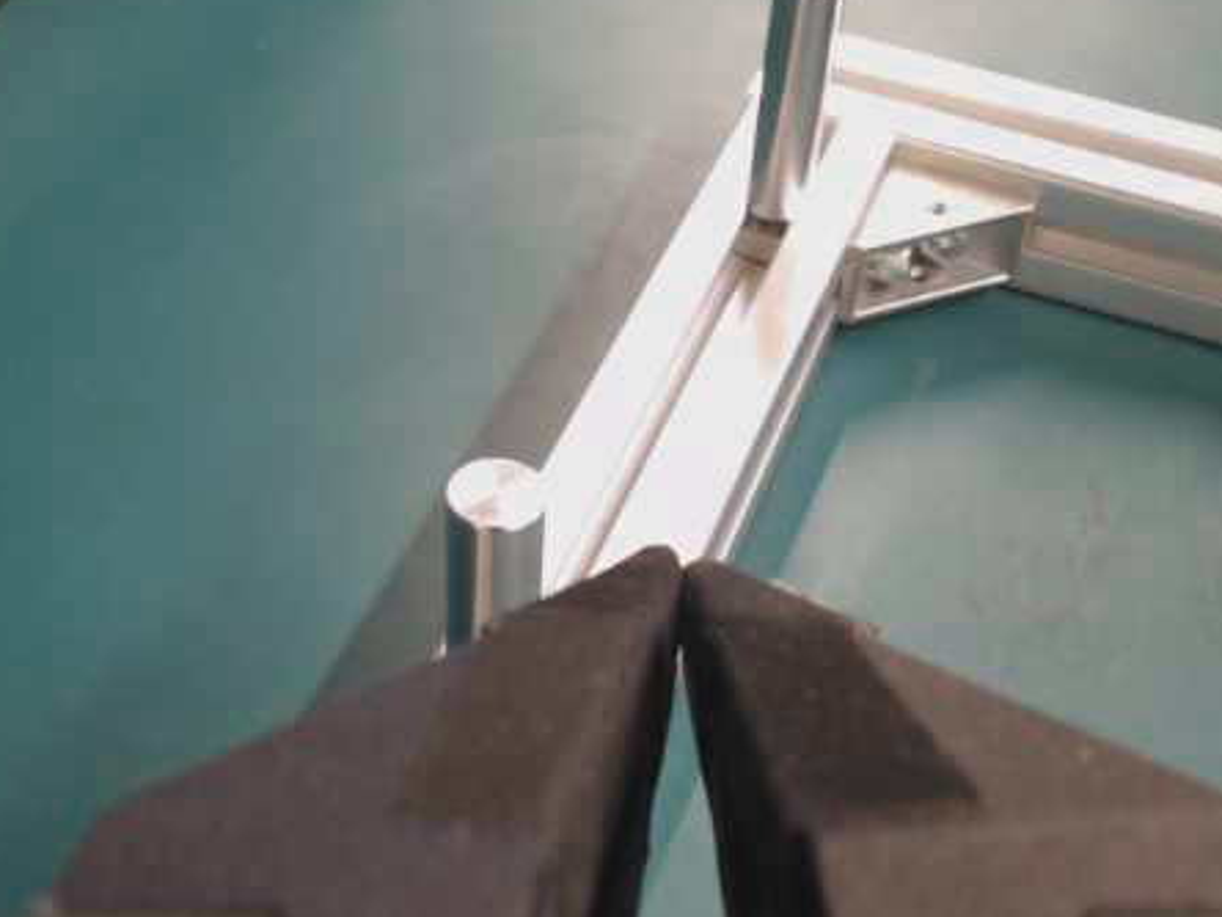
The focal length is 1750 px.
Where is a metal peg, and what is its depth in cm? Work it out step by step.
Position in the image: (494, 499)
Endpoints: (447, 552), (543, 552)
Size in pixels = 543 - 447 = 96 px
True size ~ 1.1 cm
Depth = focal length * true size / size in pixels = 1750 * 1.1 / 96 = 20.1 cm
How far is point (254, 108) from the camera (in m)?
0.406
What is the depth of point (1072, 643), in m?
0.309
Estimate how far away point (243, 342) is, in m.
0.351
